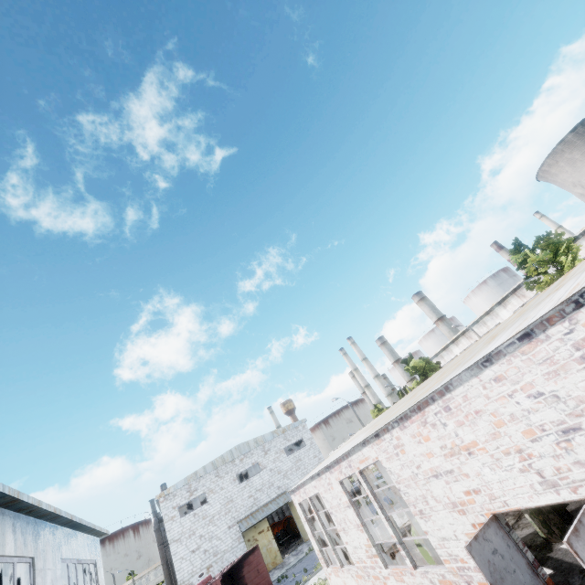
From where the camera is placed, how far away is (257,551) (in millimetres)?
24297

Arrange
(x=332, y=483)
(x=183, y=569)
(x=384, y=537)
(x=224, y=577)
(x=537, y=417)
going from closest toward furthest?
(x=537, y=417), (x=332, y=483), (x=384, y=537), (x=224, y=577), (x=183, y=569)

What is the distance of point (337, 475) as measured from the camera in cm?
1246

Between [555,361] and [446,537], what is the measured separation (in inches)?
250

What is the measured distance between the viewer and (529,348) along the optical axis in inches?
216

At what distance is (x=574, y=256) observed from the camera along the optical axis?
1638cm

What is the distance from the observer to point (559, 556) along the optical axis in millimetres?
8023

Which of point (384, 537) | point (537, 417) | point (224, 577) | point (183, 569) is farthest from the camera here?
point (183, 569)

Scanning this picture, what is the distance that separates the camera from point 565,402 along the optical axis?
5191mm

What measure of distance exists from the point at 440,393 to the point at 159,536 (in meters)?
40.4

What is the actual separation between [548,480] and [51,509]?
514 inches

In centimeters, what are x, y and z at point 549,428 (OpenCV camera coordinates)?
(482, 254, 548)

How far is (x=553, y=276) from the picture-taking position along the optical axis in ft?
62.0

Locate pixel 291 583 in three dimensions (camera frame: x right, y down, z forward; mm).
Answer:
(-102, 21741, 21844)

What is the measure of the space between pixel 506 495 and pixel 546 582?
1.83 meters

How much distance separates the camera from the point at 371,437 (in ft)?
32.8

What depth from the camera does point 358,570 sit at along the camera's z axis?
1265 centimetres

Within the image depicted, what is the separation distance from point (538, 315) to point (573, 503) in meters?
9.49

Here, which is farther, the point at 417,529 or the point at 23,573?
the point at 23,573

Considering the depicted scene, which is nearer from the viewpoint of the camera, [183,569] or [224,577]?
[224,577]

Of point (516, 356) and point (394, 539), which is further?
point (394, 539)

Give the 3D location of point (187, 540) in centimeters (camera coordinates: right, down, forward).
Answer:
(-1033, 2449, 2886)

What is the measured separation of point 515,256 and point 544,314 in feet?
59.2
